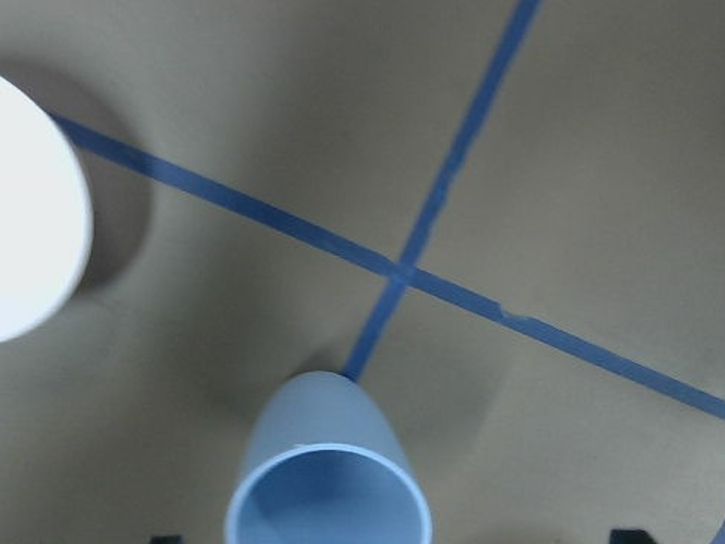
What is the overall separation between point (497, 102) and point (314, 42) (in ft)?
0.294

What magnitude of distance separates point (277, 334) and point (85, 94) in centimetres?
14.4

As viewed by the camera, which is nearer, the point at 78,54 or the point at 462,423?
the point at 78,54

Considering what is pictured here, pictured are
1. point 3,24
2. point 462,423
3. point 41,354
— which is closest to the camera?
point 3,24

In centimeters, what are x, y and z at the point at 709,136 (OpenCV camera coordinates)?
(16.9, -6.6, 34.7)

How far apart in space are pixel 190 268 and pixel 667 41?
0.821 feet

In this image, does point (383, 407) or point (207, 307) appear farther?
point (383, 407)

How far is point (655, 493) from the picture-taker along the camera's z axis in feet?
1.302

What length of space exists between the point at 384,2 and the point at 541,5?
72 mm

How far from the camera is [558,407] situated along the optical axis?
1.237ft

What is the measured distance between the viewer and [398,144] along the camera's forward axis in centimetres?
33.4

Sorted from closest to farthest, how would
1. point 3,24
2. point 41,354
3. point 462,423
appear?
point 3,24 → point 41,354 → point 462,423

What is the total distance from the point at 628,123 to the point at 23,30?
11.11 inches

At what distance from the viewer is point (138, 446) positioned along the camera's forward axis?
36.0 centimetres

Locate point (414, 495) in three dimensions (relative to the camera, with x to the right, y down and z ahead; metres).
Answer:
(0.020, 0.087, 0.268)

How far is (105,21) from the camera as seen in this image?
0.307 m

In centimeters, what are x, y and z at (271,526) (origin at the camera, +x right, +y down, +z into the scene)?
(-4.1, 11.4, 30.3)

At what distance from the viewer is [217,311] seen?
34.6 centimetres

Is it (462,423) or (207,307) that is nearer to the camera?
(207,307)

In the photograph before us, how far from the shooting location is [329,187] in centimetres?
33.6

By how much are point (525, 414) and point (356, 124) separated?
0.587 feet

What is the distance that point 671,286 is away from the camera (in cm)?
36.5

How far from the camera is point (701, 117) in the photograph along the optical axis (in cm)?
34.4
